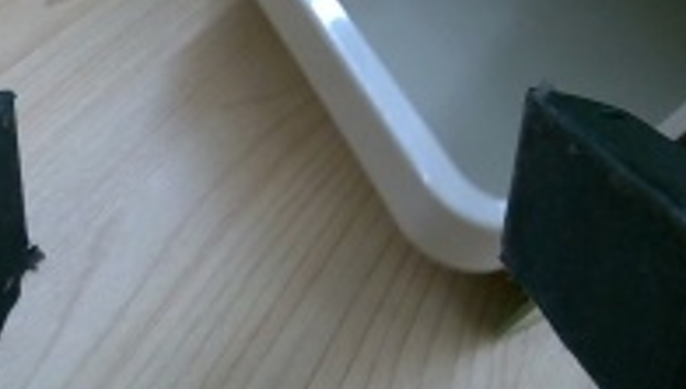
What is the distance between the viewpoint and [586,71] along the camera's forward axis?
0.753 ft

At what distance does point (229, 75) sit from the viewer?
0.695 feet

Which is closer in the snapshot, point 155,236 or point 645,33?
point 155,236

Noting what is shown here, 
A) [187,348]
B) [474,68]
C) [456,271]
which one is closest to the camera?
[187,348]

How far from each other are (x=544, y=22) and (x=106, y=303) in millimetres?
151

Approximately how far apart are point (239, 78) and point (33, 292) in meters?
0.08

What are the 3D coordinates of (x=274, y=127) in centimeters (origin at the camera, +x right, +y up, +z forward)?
(-1.9, 1.8, 20.6)

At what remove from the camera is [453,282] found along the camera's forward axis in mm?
193

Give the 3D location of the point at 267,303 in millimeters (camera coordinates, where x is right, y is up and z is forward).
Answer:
(-18, -26, 180)

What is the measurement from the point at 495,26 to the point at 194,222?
4.26 inches

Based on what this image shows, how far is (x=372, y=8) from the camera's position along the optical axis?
0.743 feet

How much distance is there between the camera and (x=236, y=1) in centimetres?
22.6

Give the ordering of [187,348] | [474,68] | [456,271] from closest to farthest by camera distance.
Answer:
[187,348] < [456,271] < [474,68]

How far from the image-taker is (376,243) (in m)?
0.19

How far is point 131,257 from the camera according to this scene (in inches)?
7.04

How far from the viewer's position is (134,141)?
19.5 cm

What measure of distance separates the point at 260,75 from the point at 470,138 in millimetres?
60

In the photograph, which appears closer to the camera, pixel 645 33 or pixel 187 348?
pixel 187 348

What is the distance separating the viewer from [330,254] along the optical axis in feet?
0.62

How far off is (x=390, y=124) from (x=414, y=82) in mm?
65

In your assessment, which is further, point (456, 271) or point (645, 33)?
point (645, 33)

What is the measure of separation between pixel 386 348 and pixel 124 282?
0.06 meters

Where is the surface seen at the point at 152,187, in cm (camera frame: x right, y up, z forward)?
(-4.9, 0.2, 18.9)
